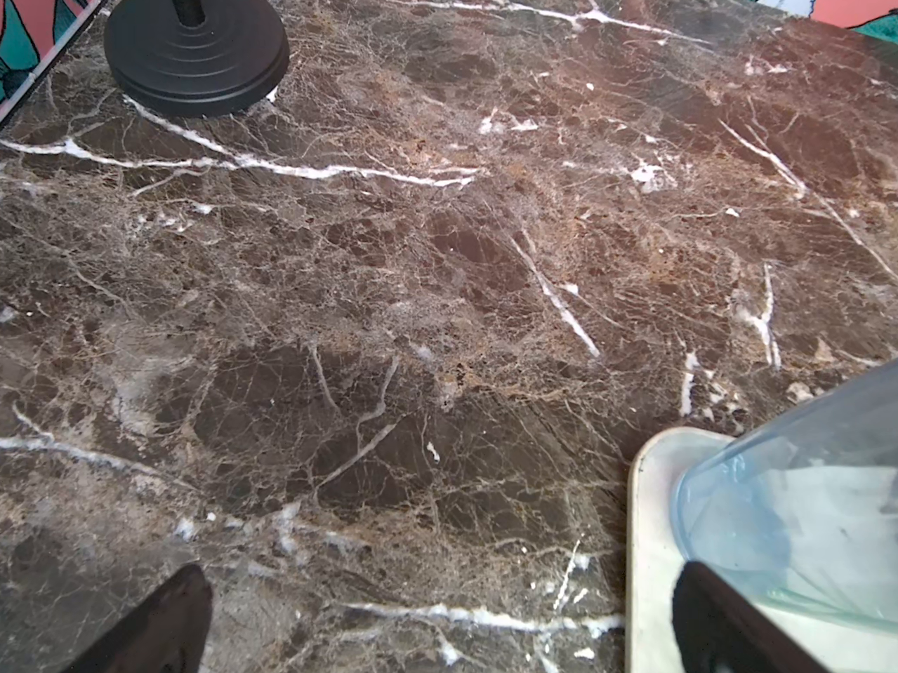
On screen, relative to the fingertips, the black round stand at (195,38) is higher.
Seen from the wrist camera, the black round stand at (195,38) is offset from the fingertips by 15.0 cm to the left.
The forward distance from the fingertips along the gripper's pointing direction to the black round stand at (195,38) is 28.7 cm.
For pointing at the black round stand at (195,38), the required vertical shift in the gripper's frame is up.
